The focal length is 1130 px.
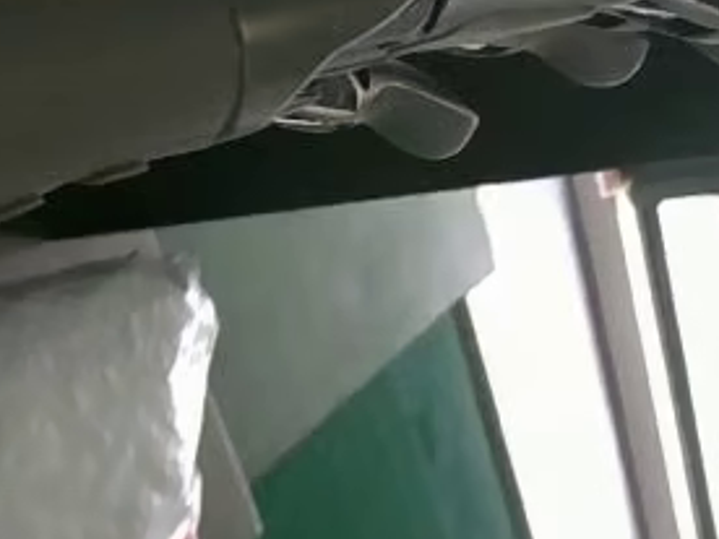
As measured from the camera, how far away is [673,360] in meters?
2.65

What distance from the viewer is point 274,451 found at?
530 millimetres

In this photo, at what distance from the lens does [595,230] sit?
8.280 feet

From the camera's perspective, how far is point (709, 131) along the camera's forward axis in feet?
0.90

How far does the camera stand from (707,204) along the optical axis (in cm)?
254.7

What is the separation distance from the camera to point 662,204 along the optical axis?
256.5 centimetres

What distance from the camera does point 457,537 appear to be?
2.369ft

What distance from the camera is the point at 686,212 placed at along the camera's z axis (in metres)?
2.58

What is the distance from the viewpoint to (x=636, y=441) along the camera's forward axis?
8.705 ft
